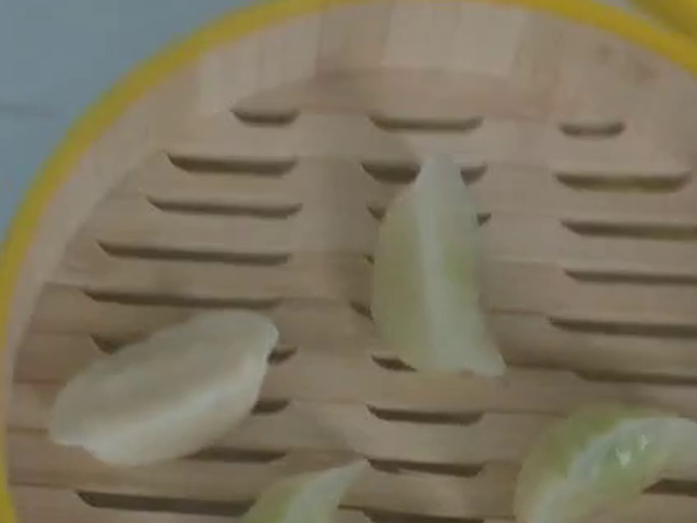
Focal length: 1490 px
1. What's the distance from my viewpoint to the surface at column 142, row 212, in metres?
~0.411 m
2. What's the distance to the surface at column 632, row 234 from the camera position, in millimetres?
~429 mm
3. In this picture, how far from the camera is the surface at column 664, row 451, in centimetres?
~37.7 cm
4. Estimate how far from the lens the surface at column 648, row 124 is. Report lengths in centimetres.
~42.9 cm
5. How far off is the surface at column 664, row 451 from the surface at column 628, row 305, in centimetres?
~5.1 cm
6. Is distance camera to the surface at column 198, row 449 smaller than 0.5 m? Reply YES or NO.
YES
